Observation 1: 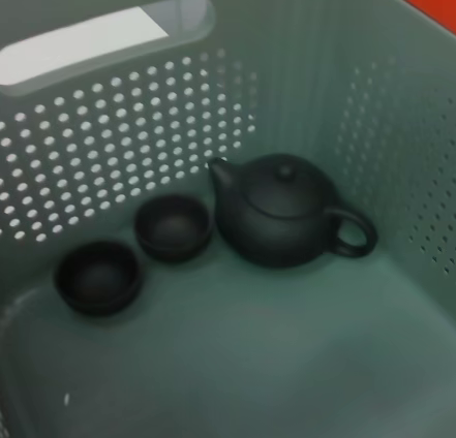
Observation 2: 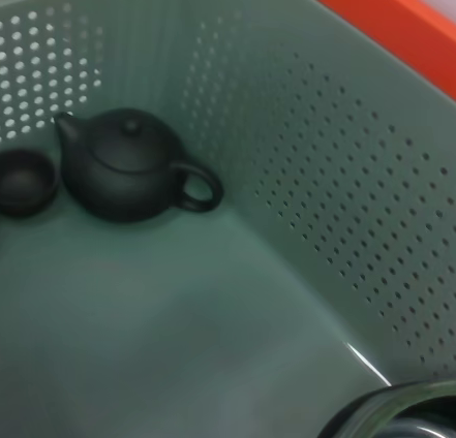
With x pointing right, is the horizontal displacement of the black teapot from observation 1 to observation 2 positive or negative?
negative

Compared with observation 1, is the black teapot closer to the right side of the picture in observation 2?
no

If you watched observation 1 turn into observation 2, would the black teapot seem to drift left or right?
left

